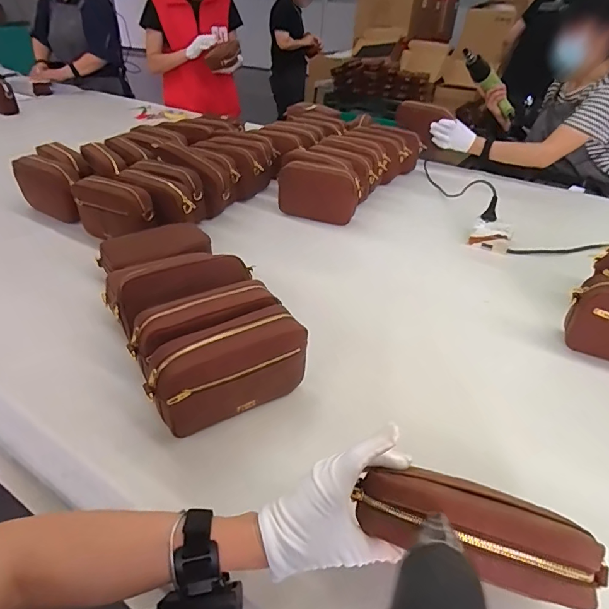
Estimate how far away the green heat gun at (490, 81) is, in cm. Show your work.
Opposite edges: (463, 50), (514, 114)
Actual size ≈ 29.4 cm
Apparent size = √((514 - 463)² + (114 - 50)²) = 82 px
Focal length ≈ 430 px
Distance = focal length × actual size / apparent size = 430 × 29.4 / 82 = 154.2 cm
